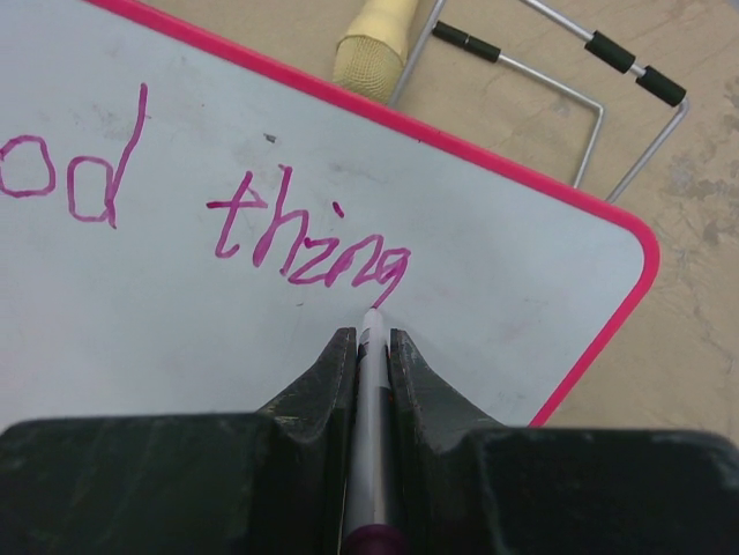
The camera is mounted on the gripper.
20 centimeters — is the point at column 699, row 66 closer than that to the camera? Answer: No
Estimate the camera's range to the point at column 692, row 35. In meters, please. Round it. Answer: 0.36 meters
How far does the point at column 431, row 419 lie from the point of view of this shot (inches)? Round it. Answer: 3 inches
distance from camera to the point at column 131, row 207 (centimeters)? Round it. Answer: 17 centimeters
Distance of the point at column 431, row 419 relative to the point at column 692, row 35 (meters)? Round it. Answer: 0.44 meters
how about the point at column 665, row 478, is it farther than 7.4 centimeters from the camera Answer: No
